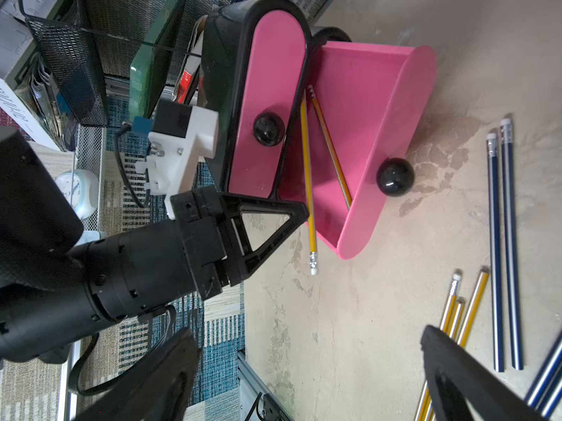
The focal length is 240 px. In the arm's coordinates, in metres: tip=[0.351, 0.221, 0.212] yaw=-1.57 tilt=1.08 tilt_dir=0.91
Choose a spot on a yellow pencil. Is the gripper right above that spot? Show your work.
Yellow pencil: pixel (304, 101)
Where the gripper would land: (497, 288)
Gap right in the picture ≈ -0.130 m
Gap up in the picture ≈ 0.181 m
Picture right, in the arm's axes = (cos(yaw), sin(yaw)) = (cos(-1.57), sin(-1.57)) = (0.001, -1.000)
Picture up, in the arm's axes = (-sin(yaw), cos(yaw)) = (1.000, 0.001)
Move = gap right * picture right + gap up * picture up = -0.130 * (0.001, -1.000) + 0.181 * (1.000, 0.001) = (0.181, 0.130) m
Goal = tip + move = (0.351, 0.221) + (0.181, 0.130) = (0.532, 0.351) m
Distance to move = sqrt(0.181^2 + 0.130^2) = 0.223 m
Lined up (within 0.02 m)? 0.223 >= 0.02, so no
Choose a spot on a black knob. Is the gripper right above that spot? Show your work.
Black knob: pixel (268, 125)
Where the gripper would land: (497, 288)
Gap right in the picture ≈ -0.120 m
Gap up in the picture ≈ 0.139 m
Picture right, in the arm's axes = (cos(yaw), sin(yaw)) = (cos(-1.57), sin(-1.57)) = (0.001, -1.000)
Picture up, in the arm's axes = (-sin(yaw), cos(yaw)) = (1.000, 0.001)
Move = gap right * picture right + gap up * picture up = -0.120 * (0.001, -1.000) + 0.139 * (1.000, 0.001) = (0.139, 0.120) m
Goal = tip + move = (0.351, 0.221) + (0.139, 0.120) = (0.490, 0.341) m
Distance to move = sqrt(0.139^2 + 0.120^2) = 0.184 m
Lined up (within 0.02 m)? 0.184 >= 0.02, so no
